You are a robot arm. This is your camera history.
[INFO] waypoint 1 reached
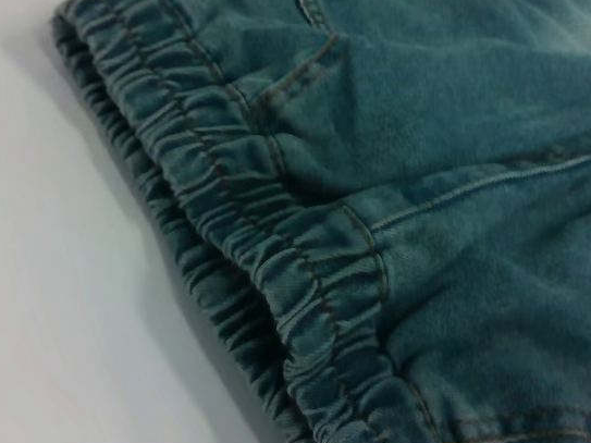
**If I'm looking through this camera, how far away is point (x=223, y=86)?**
Point (x=223, y=86) sits 22.4 cm from the camera.

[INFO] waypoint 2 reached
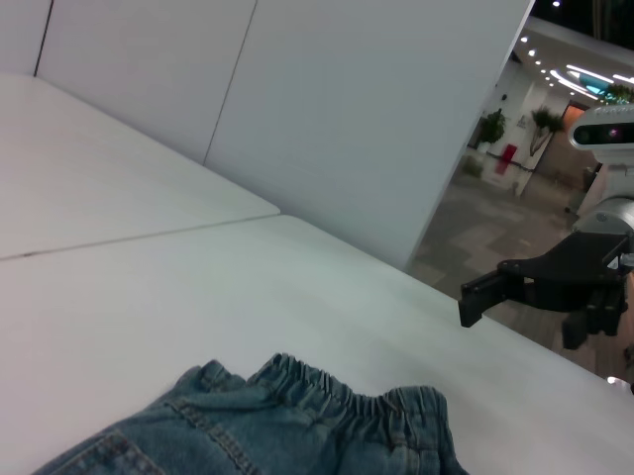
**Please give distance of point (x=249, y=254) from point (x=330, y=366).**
The direct distance between point (x=249, y=254) and point (x=330, y=366) works out to 22.1 cm.

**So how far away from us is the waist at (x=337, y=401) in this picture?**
The camera is separated from the waist at (x=337, y=401) by 42.4 cm.

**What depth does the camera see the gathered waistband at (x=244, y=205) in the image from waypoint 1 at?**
The camera is separated from the gathered waistband at (x=244, y=205) in the image from waypoint 1 by 21.1 cm.

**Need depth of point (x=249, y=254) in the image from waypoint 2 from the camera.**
Point (x=249, y=254) in the image from waypoint 2 appears at a camera distance of 70.5 cm.

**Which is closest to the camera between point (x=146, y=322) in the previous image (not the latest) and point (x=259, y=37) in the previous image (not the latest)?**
Measured from the camera, the closer of point (x=146, y=322) in the previous image (not the latest) and point (x=259, y=37) in the previous image (not the latest) is point (x=146, y=322) in the previous image (not the latest).

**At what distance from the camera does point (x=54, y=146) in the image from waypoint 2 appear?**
Point (x=54, y=146) in the image from waypoint 2 is at a depth of 81.6 cm.

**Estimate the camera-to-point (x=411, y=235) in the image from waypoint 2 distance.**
Along the camera's viewing axis, point (x=411, y=235) in the image from waypoint 2 is 88.3 cm out.

